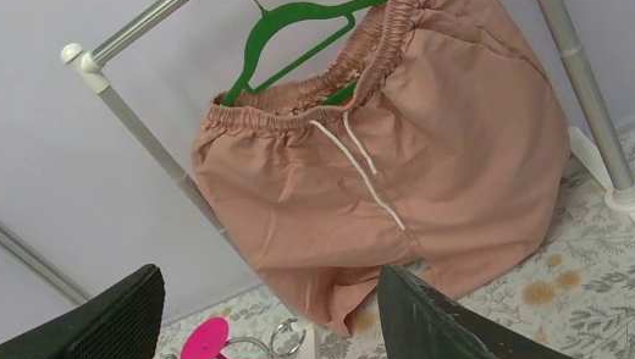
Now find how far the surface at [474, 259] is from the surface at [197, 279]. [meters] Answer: about 0.592m
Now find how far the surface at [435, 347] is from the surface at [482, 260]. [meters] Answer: about 0.689m
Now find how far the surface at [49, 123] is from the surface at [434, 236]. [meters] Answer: about 0.665m
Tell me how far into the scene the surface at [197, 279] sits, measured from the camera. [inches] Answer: about 43.1in
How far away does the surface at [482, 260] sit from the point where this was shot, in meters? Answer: about 0.752m
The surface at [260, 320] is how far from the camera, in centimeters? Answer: about 98.2cm
